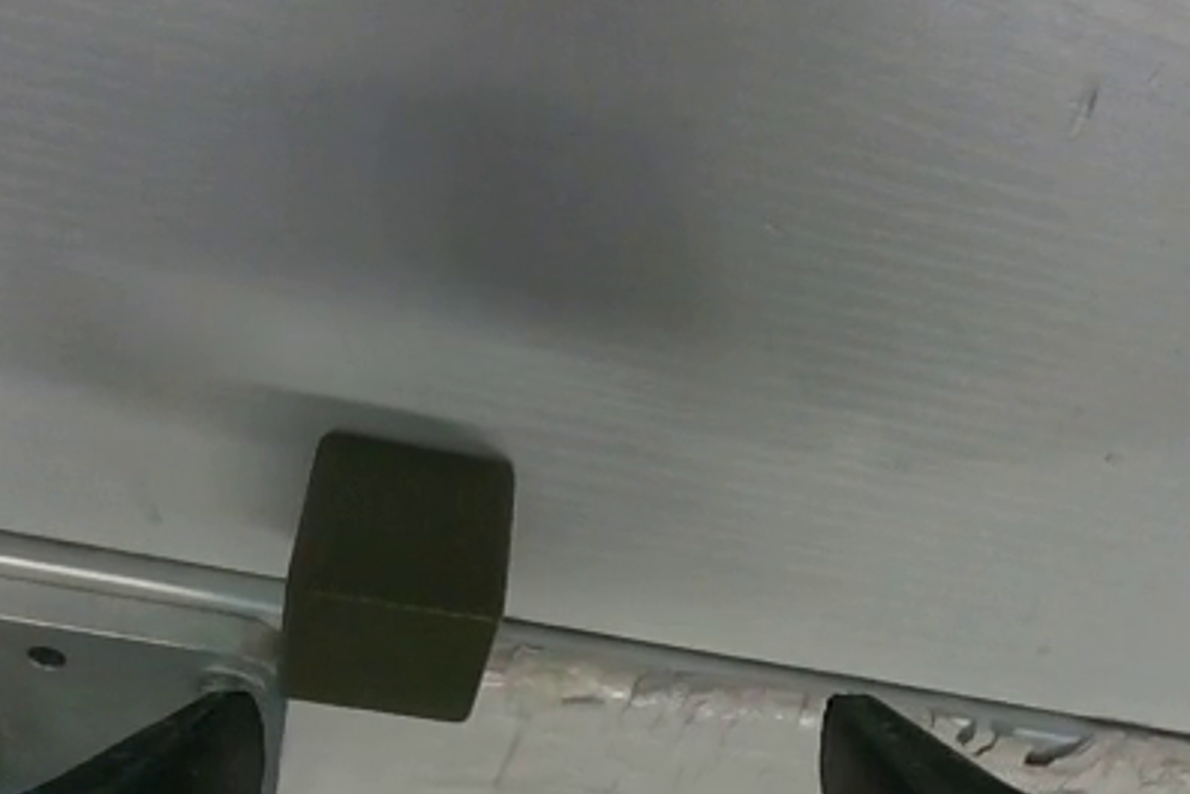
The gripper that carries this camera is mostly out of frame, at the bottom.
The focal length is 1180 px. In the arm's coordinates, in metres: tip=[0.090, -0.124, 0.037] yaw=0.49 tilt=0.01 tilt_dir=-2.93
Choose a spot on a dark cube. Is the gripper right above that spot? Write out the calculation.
Dark cube: pixel (398, 575)
Going straight down, the gripper lands at: (542, 494)
Gap right in the picture ≈ -0.019 m
Gap up in the picture ≈ 0.009 m, after correcting for the viewing angle (in raw pixels, the point is below the landing spot)
Picture right, in the arm's axes = (cos(yaw), sin(yaw)) = (cos(0.49), sin(0.49)) = (0.882, 0.471)
Picture up, in the arm's axes = (-sin(yaw), cos(yaw)) = (-0.471, 0.882)
Move = gap right * picture right + gap up * picture up = -0.019 * (0.882, 0.471) + 0.009 * (-0.471, 0.882) = (-0.021, -0.001) m
Target = tip + move = (0.090, -0.124) + (-0.021, -0.001) = (0.069, -0.125) m
Distance to move = sqrt((-0.021)^2 + (-0.001)^2) = 0.021 m
Lined up (within 0.02 m)? 0.021 >= 0.02, so no
